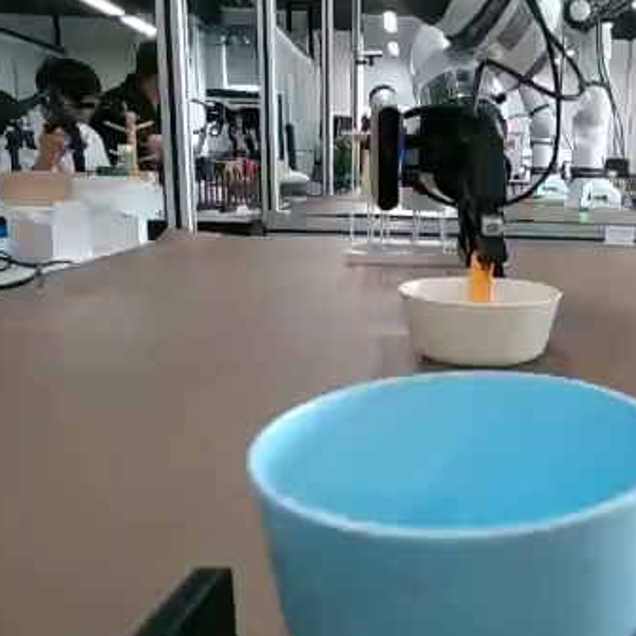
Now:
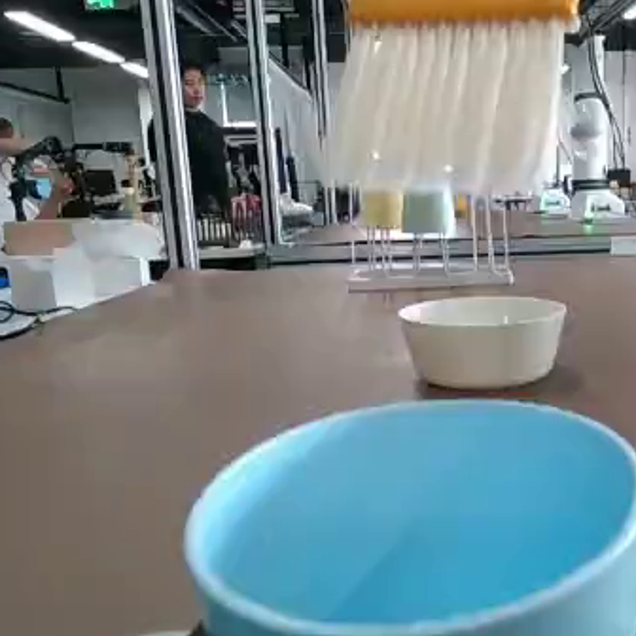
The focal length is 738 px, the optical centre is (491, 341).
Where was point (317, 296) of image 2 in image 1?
[314, 266]
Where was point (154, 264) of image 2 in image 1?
[152, 223]
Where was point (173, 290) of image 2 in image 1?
[171, 251]
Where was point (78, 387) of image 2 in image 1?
[82, 339]
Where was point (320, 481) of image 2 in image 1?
[350, 430]
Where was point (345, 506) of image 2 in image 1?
[369, 454]
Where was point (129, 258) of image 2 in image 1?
[127, 216]
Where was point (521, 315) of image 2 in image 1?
[518, 297]
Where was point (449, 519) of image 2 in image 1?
[459, 472]
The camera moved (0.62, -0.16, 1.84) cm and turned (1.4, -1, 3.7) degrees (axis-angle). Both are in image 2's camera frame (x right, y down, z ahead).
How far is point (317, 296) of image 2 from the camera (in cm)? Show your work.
In image 1: (314, 266)
Lens distortion: small
Without the rotation = (314, 266) rotated by (-1.4, 1, -3.7) degrees = (324, 296)
Shift in x = 324 - 317 = 7 px, too small to triangulate
Depth ≈ 94.7 cm
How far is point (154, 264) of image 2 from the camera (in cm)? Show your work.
In image 1: (152, 223)
Lens distortion: small
Without the rotation = (152, 223) rotated by (-1.4, 1, -3.7) degrees = (162, 264)
Shift in x = 162 - 154 = 8 px, too small to triangulate
Depth ≈ 127.6 cm
